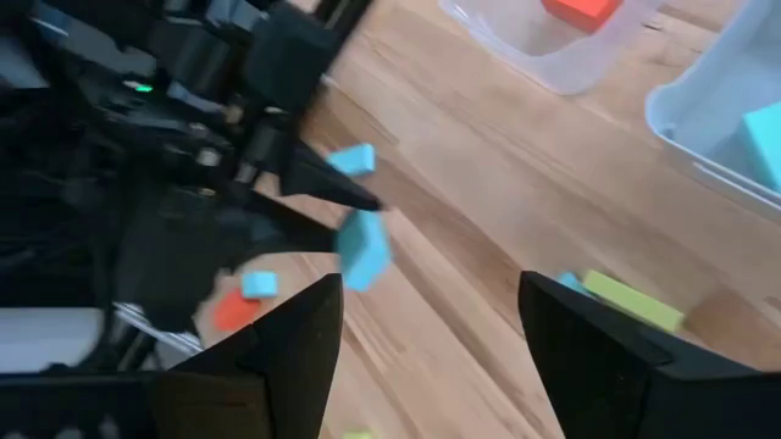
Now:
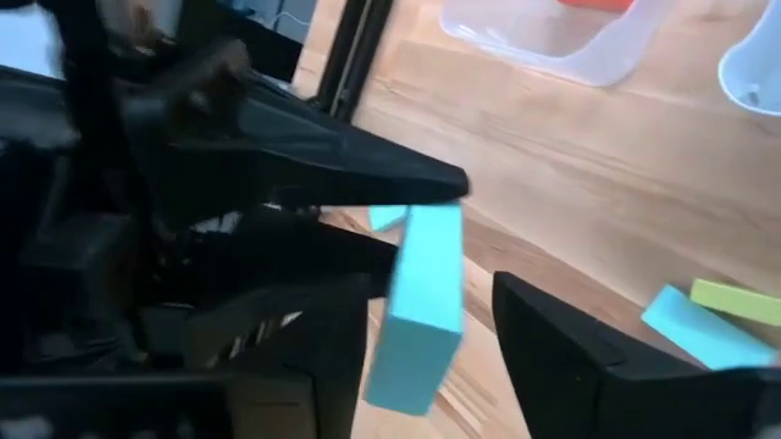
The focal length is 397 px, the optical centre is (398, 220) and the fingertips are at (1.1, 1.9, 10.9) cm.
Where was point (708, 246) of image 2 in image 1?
[606, 247]
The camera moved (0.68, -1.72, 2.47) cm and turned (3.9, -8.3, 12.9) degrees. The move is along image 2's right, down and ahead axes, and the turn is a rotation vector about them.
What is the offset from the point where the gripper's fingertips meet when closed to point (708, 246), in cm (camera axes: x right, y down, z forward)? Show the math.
Same point in image 1: (606, 247)
Lens distortion: small
With the camera's turn undone = (606, 247) rotated by (-3.9, 8.3, -12.9) degrees = (690, 219)
Shift in y = 219 - 246 = -27 px
Pixels from centre = 219 - 220 = -1 px
Depth = (focal length · move down - pixels from centre · move ahead) / shift = (397 · (-1.72) - (-1) · 2.47) / (-27) = (-682.84 - (-2.47)) / (-27) = -680.37 / (-27) = 25.2 cm
Right of the camera ≈ 19.9 cm
Down from the camera ≈ 1.7 cm
From the fingertips = (right, down, depth) - fingertips = (19.9, 1.7, 25.2) - (1.1, 1.9, 10.9) = (18.8, -0.2, 14.3) cm
Is that point where the fingertips would close? no
